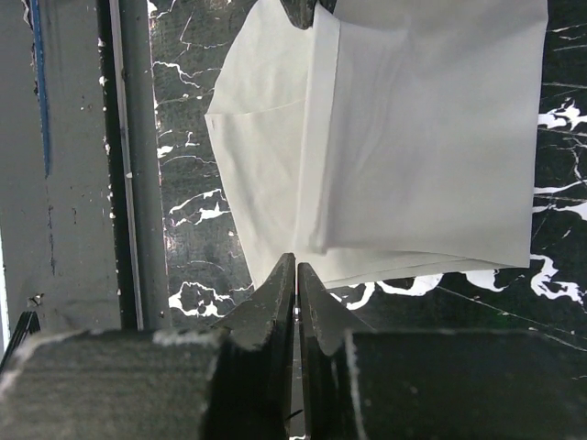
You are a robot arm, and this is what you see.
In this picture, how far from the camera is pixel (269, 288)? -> The depth is 108 mm.
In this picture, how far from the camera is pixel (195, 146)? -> The depth is 240 mm.
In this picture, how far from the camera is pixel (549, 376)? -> The depth is 31 mm.
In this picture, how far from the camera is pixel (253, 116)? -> The depth is 225 mm.
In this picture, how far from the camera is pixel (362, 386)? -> The depth is 30 mm.
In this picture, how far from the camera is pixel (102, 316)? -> The depth is 269 mm.
